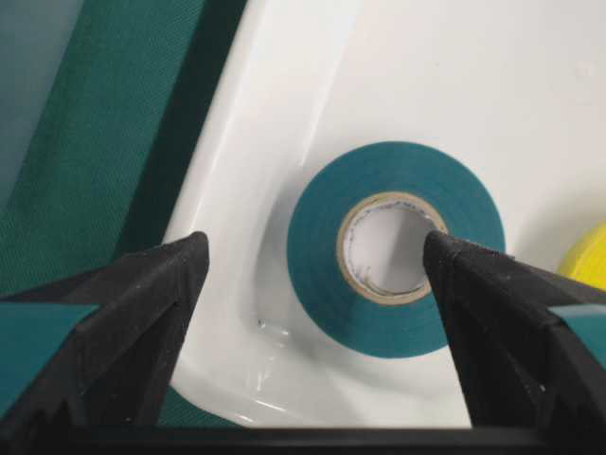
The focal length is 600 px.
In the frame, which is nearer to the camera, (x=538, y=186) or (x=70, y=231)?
(x=538, y=186)

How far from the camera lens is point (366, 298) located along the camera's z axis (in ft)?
0.636

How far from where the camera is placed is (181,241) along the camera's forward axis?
0.506ft

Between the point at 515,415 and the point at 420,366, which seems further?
the point at 420,366

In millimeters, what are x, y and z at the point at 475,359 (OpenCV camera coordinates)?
(40, 29, 130)

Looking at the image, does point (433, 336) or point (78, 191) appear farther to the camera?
point (78, 191)

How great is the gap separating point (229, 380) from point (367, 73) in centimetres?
12.1

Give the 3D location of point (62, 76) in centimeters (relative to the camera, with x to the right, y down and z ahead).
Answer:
(-9.4, -6.0, 24.6)

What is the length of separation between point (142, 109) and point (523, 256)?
153mm

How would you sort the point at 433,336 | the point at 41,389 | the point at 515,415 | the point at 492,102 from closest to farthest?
the point at 41,389, the point at 515,415, the point at 433,336, the point at 492,102

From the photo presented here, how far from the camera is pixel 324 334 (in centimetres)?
21.3

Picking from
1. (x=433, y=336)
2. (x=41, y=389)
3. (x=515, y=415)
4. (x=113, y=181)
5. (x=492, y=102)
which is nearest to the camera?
(x=41, y=389)

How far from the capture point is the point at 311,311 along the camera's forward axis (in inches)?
7.72

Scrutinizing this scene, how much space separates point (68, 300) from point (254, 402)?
107 mm

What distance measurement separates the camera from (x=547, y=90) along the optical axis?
0.211 meters

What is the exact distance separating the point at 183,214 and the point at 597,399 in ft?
0.485

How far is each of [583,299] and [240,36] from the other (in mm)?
140

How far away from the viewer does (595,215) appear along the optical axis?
7.99 inches

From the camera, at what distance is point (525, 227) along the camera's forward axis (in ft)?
0.677

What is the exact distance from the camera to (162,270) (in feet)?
0.443

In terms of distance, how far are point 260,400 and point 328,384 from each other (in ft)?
0.080

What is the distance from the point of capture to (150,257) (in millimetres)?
140

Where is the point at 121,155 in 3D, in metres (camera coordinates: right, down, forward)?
(-0.067, -0.027, 0.237)
